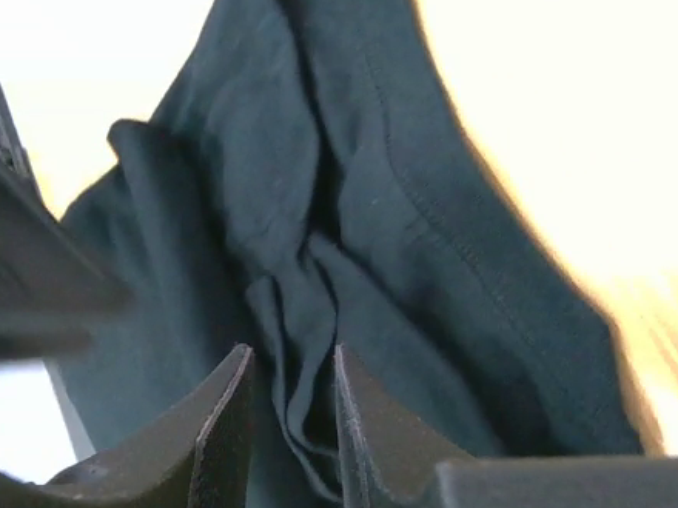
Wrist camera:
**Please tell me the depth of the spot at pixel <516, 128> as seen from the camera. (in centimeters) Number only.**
16.6

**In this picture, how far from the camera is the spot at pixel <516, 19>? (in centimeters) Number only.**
16.2

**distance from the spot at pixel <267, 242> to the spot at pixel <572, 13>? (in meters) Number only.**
0.138

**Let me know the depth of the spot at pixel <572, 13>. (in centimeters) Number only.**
15.2

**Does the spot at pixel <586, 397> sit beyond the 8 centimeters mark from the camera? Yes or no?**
Yes.

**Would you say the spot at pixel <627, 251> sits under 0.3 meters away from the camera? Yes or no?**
Yes.

